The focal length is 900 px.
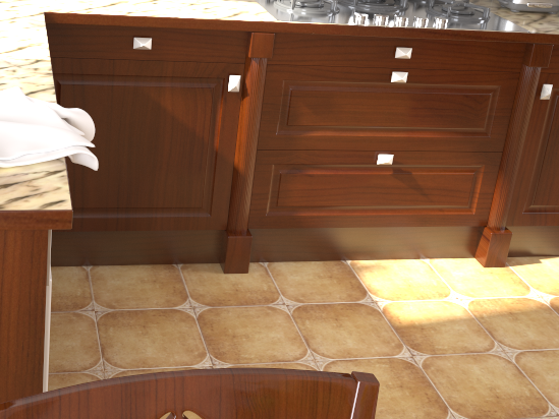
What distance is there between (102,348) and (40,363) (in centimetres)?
102

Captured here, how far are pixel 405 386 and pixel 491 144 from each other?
926mm

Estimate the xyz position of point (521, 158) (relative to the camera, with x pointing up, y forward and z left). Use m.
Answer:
(0.17, 3.01, -0.79)

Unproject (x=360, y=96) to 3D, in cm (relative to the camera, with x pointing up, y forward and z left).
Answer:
(35, 275, -25)

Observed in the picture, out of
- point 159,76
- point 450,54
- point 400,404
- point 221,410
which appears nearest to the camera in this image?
point 221,410

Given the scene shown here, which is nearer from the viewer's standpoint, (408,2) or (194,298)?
(194,298)

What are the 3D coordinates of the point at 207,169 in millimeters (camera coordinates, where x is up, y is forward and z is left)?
(122, 2724, 220)

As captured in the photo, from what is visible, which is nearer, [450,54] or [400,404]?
[400,404]

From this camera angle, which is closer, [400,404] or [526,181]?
[400,404]

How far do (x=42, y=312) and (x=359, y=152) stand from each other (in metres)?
1.64

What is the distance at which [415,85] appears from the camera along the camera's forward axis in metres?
2.80

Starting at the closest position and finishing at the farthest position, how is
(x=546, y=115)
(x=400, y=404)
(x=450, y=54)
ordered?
(x=400, y=404) < (x=450, y=54) < (x=546, y=115)

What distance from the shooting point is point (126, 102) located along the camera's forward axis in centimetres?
255

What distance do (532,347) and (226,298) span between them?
89 centimetres

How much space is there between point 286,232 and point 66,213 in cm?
166

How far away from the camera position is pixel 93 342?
2.42 m

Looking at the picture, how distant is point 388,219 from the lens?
2.97 metres

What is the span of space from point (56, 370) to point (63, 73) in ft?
2.65

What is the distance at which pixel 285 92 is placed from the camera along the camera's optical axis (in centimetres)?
268

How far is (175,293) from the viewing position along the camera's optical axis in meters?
2.70

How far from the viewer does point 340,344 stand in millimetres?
2570

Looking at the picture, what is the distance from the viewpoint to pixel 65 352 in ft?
7.74

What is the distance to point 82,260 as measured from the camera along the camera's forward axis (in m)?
2.76
